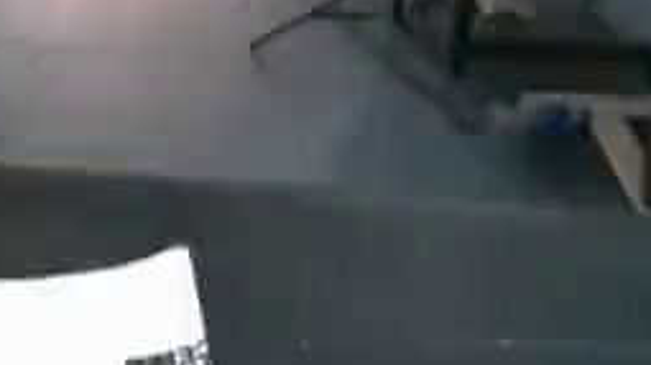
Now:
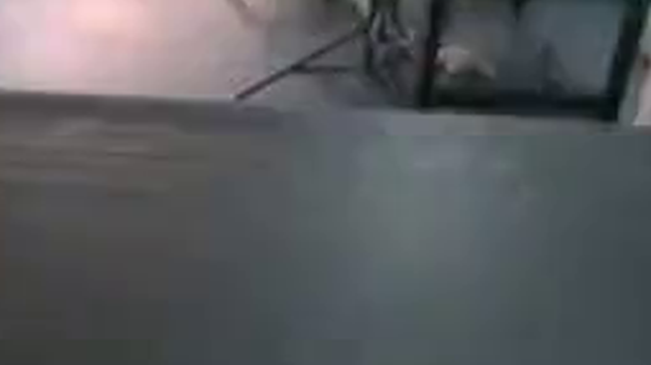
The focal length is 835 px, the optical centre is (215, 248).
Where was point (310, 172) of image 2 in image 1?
[402, 352]
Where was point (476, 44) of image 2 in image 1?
out of view
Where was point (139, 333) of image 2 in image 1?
out of view
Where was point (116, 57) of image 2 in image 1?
out of view
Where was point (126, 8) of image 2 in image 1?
out of view
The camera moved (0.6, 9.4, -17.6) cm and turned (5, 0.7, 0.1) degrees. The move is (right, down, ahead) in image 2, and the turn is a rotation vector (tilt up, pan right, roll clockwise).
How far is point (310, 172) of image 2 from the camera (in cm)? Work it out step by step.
Same point in image 1: (402, 352)
Lens distortion: small
With the camera's turn undone = (402, 352) rotated by (-5, -0.7, -0.1) degrees = (394, 426)
Disparity in y = 426 − 172 = 254 px
Pixels from centre = 426 − 248 = 178 px
Depth = (focal length × move down − pixels from centre × move ahead) ÷ disparity = (835 × 9.4 − 178 × (-17.6)) ÷ 254 = (7849 − (-3132.8)) ÷ 254 = 10981.8 ÷ 254 = 43.2 cm
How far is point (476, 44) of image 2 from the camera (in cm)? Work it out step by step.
Same point in image 1: out of view, so can't triangulate
Depth by eye ≈ 286.9 cm
